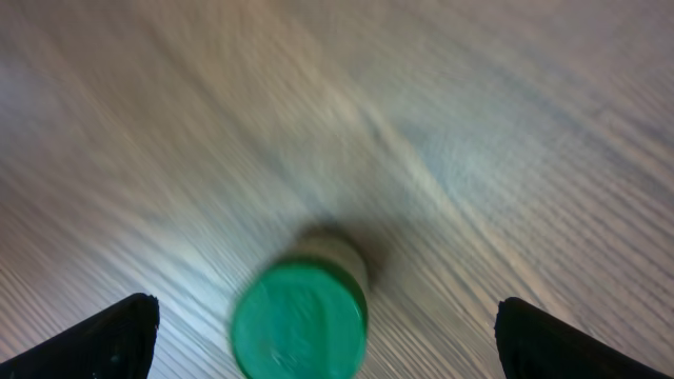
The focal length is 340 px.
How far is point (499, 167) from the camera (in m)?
0.23
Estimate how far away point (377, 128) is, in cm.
23.5
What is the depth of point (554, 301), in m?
0.23
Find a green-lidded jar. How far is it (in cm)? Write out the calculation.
Position in the image: (298, 331)
Endpoints: (236, 307), (367, 307)
Apparent span = 367 - 236 = 131 px
Real span ≈ 5.9 cm
Distance from the camera = focal length · real span / apparent span = 340 · 5.9 / 131 = 15.3 cm
